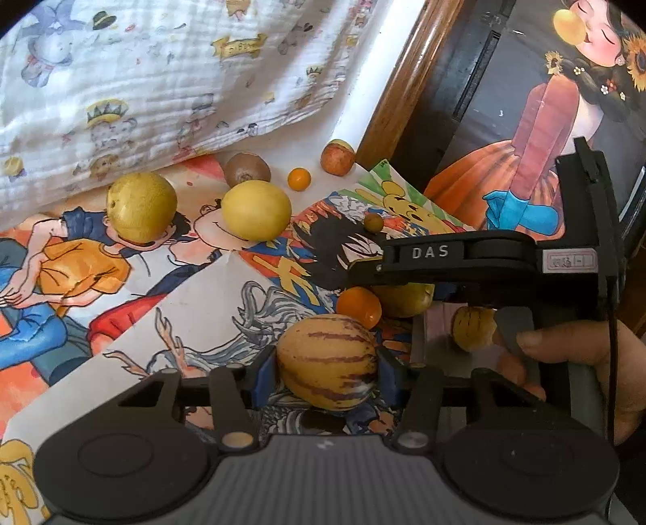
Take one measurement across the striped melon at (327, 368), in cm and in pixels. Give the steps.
Actual size ~ 4.5 cm
Endpoints: (327, 314), (327, 410)
Size in pixels = 410 - 314 = 96 px
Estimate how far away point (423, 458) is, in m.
0.053
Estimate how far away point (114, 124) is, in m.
0.157
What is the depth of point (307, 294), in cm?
23.1
